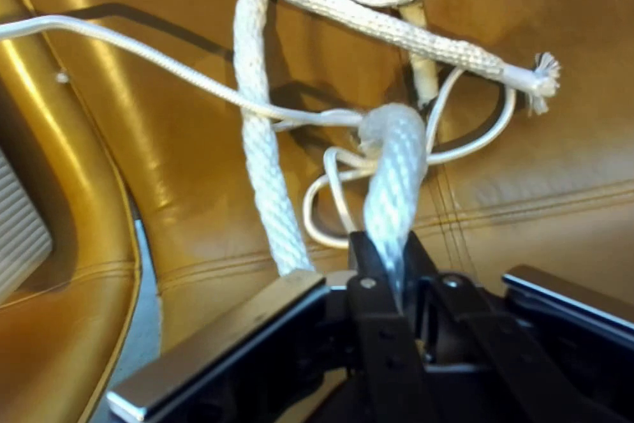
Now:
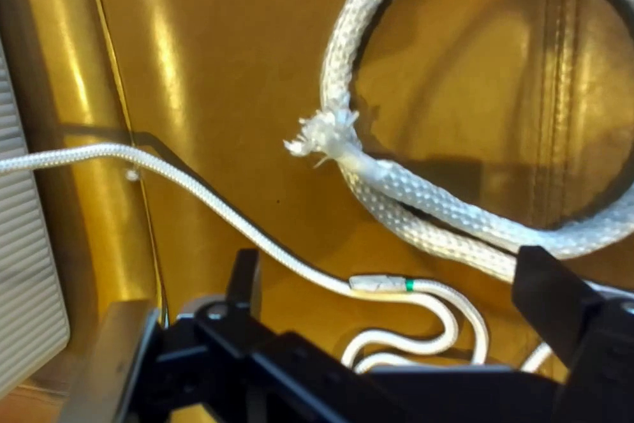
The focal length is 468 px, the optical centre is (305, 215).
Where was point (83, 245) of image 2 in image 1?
[37, 154]
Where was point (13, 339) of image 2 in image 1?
[2, 244]
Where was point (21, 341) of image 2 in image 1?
[9, 246]
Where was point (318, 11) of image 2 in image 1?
out of view
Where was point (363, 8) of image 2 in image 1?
out of view
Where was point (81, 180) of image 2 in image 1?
[17, 92]
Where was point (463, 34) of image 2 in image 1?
out of view
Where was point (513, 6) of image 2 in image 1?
out of view
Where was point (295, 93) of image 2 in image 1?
out of view
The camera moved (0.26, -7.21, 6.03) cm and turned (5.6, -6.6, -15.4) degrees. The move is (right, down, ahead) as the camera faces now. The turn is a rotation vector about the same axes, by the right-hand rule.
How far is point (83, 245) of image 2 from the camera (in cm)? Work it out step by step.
In image 1: (37, 154)
Lens distortion: small
Without the rotation = (37, 154) rotated by (-5.6, 6.6, 15.4) degrees = (125, 144)
Shift in y = 144 − 245 = -101 px
Pixels from centre = 144 − 215 = -71 px
Depth = (focal length × move down − pixels from centre × move ahead) ÷ shift = (468 × (-7.21) − (-71) × 6.03) ÷ (-101) = (-3374.28 − (-428.13)) ÷ (-101) = -2946.15 ÷ (-101) = 29.2 cm
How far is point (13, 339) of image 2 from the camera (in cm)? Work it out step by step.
In image 1: (2, 244)
Lens distortion: small
Without the rotation = (2, 244) rotated by (-5.6, 6.6, 15.4) degrees = (69, 216)
Shift in y = 216 − 339 = -123 px
Pixels from centre = 216 − 215 = 1 px
Depth = (focal length × move down − pixels from centre × move ahead) ÷ shift = (468 × (-7.21) − 1 × 6.03) ÷ (-123) = (-3374.28 − 6.03) ÷ (-123) = -3380.31 ÷ (-123) = 27.5 cm
